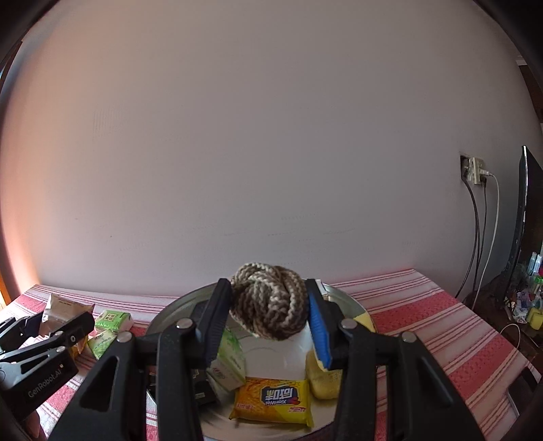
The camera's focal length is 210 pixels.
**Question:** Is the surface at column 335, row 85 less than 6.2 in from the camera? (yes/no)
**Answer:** No.

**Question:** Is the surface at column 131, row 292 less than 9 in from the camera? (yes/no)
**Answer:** No.

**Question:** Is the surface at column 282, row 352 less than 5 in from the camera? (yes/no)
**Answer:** No.

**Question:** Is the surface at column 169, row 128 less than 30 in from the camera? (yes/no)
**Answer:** Yes.

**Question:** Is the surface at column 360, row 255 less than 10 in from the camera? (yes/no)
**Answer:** No.

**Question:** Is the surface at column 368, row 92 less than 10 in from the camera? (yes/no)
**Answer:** No.

